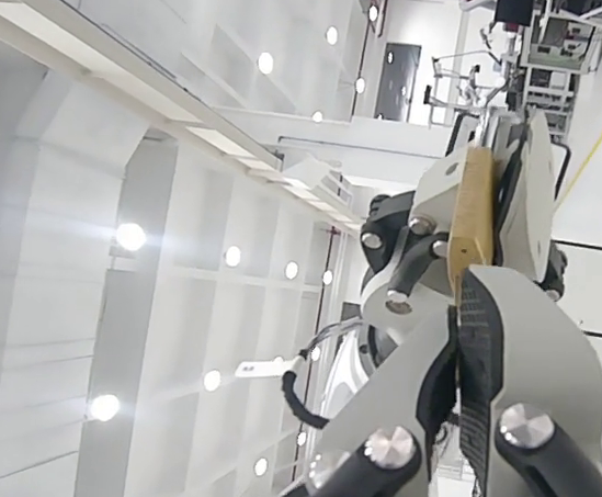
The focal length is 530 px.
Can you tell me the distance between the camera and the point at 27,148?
356.3cm

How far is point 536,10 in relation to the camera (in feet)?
14.965

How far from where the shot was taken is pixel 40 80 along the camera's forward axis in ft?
12.010

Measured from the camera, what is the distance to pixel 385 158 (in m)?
5.298

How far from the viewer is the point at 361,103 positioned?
6600mm

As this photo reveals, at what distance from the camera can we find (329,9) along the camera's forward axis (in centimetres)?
613.5

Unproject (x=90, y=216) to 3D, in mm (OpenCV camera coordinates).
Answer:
(-1348, -212, 3889)

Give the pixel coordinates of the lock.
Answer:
(476, 209)

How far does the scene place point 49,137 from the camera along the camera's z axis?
3575mm

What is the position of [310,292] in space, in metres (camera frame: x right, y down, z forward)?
(0.165, 0.507, 6.595)

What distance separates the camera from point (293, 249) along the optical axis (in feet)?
20.928
